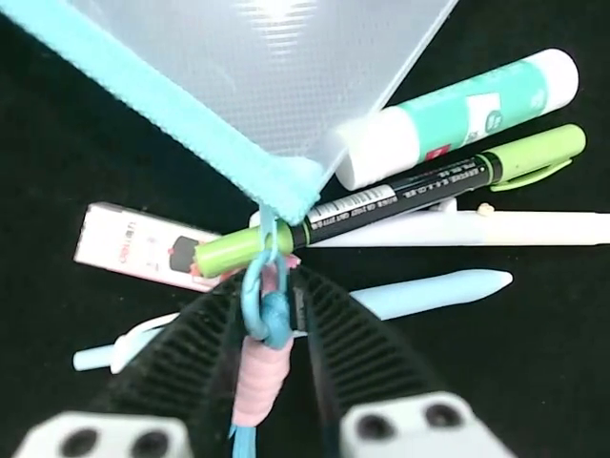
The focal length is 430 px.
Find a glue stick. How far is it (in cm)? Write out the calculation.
Location: (412, 133)
Opposite edges: (443, 88), (465, 144)
Apparent size = √((465 - 443)² + (144 - 88)²) = 60 px
Real size ≈ 1.9 cm
Depth = focal length · real size / apparent size = 430 · 1.9 / 60 = 13.6 cm
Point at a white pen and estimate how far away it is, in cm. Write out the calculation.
Location: (486, 226)
Opposite edges: (459, 211), (460, 245)
Apparent size = √((460 - 459)² + (245 - 211)²) = 34 px
Real size ≈ 1.2 cm
Depth = focal length · real size / apparent size = 430 · 1.2 / 34 = 15.2 cm
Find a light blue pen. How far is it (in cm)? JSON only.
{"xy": [407, 298], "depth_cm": 14.9}
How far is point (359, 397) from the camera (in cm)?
8.4
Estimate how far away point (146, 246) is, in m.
0.119
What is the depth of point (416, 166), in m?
0.149
